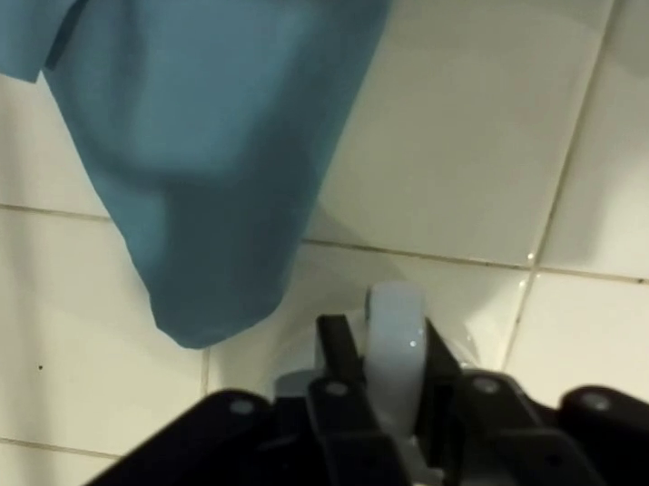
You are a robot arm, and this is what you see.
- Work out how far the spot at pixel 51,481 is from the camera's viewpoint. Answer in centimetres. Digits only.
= 28.3
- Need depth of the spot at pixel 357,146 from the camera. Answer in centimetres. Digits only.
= 22.0
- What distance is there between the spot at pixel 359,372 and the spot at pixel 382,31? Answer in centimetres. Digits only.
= 9.8
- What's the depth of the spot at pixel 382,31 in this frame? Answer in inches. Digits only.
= 7.4
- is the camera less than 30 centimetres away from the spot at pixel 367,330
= yes
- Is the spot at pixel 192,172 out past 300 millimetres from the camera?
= no
